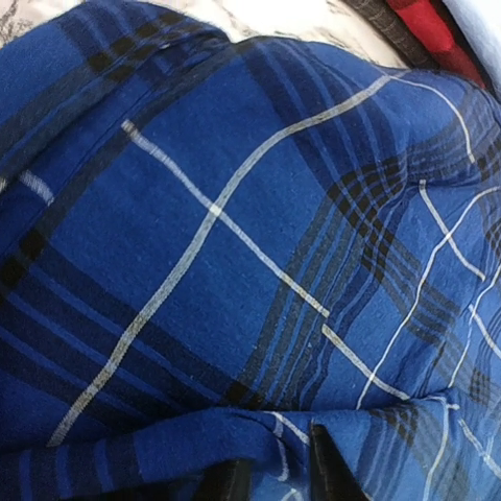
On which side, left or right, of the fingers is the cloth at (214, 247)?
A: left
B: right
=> A: left
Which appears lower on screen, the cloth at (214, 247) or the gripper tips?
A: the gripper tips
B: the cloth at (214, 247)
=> A: the gripper tips
